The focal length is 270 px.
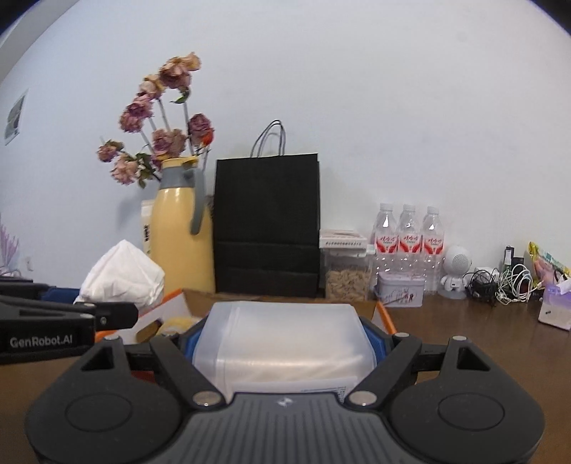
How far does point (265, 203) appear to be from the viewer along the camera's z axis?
58.6cm

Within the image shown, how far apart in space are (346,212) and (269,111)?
0.344 metres

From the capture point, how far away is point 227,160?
23.42 inches

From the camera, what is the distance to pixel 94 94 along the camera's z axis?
0.731 m

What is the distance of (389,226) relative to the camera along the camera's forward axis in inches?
24.53

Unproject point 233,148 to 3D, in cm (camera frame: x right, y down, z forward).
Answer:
(-14.4, -30.1, 67.9)

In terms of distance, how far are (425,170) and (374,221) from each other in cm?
19.8

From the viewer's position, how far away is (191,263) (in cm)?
49.7

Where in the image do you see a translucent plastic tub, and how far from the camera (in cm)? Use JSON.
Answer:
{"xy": [282, 343], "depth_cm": 10.1}

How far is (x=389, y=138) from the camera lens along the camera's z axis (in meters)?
0.599

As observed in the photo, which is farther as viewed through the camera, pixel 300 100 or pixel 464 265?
pixel 300 100

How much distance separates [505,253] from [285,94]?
76.3cm

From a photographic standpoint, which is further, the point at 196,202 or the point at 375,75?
the point at 375,75

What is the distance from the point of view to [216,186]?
1.990 feet

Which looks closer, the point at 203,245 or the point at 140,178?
the point at 203,245

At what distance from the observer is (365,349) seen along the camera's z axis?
9.6cm

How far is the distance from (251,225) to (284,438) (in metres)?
0.574

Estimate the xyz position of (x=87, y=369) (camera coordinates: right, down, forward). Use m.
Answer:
(-0.063, 0.035, 0.061)
